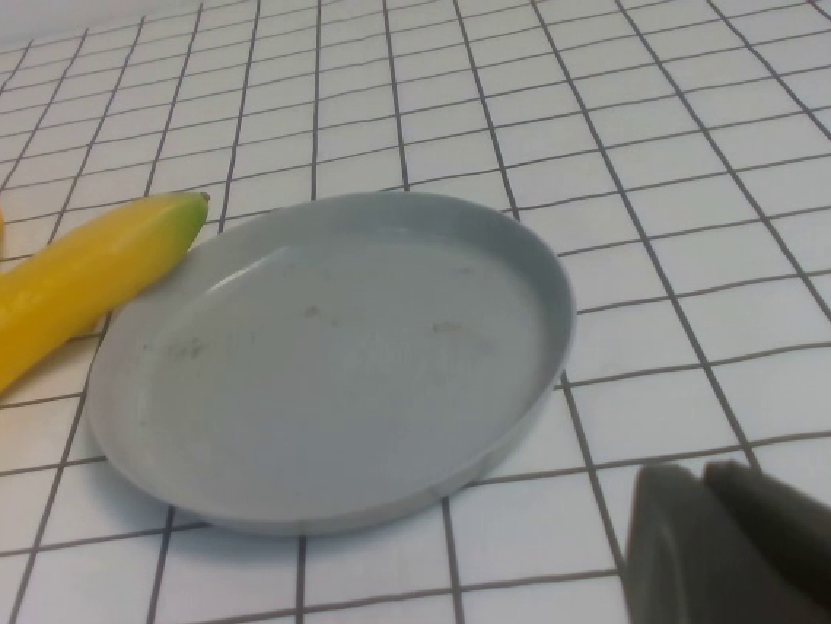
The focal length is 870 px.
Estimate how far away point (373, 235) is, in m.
0.397
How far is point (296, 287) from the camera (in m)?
0.382
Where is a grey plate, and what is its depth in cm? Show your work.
Position in the image: (354, 350)
Edges: (93, 425), (573, 305)
Span in the image = sqrt((573 - 93)^2 + (425 - 305)^2) = 495 px
Actual span ≈ 17.8 cm
Distance from the camera = focal length * actual span / span in the image = 870 * 17.8 / 495 = 31.3 cm
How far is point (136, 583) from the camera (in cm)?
28.1
